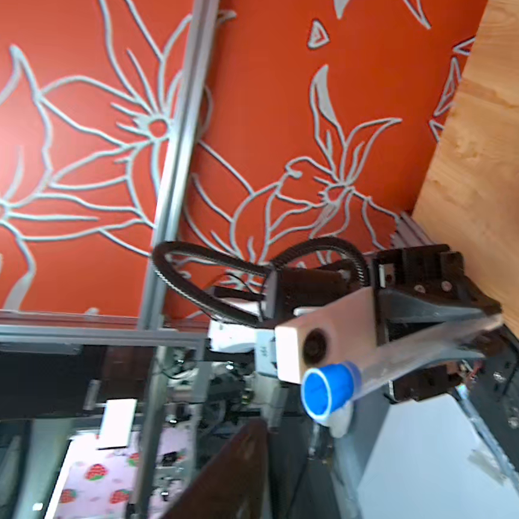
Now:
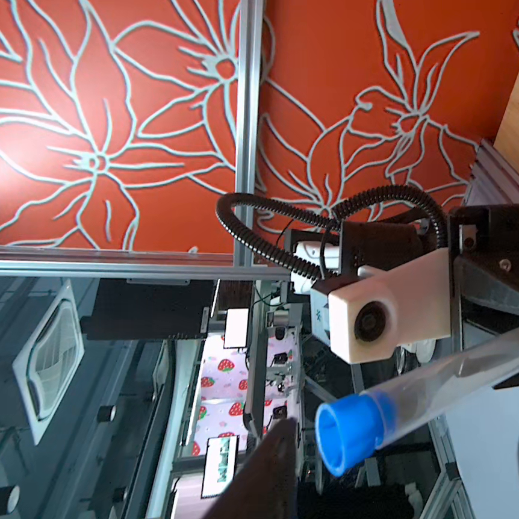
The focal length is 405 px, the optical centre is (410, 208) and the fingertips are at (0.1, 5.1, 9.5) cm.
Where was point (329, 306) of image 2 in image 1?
[276, 338]
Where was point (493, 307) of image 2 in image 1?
[413, 321]
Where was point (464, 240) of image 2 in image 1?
[385, 277]
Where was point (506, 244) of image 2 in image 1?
[418, 276]
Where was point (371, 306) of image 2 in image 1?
[315, 332]
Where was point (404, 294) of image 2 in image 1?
[340, 322]
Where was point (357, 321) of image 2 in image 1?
[305, 346]
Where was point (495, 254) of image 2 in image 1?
[411, 283]
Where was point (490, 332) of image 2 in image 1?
[412, 335]
